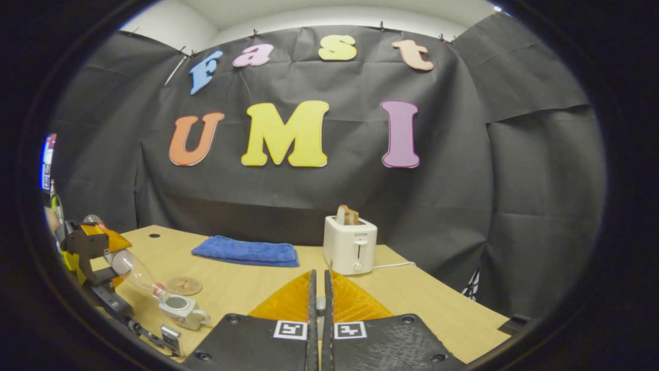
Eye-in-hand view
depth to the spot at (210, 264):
466 mm
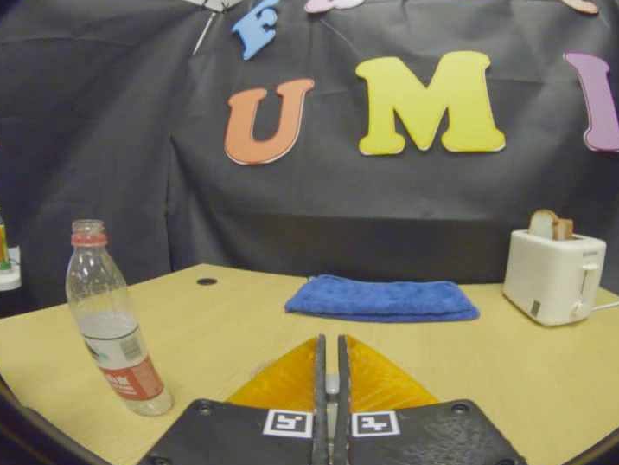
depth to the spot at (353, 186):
697 mm
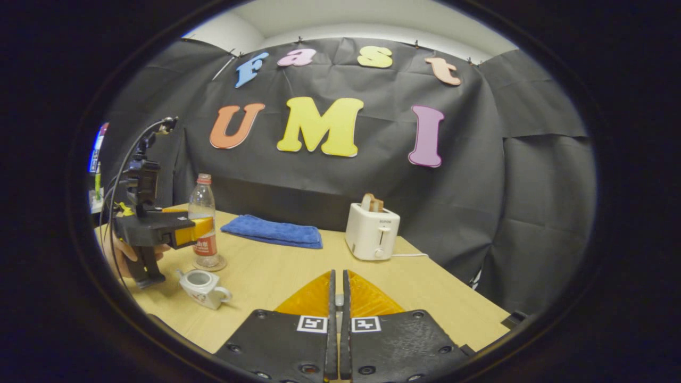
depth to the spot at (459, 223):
597 mm
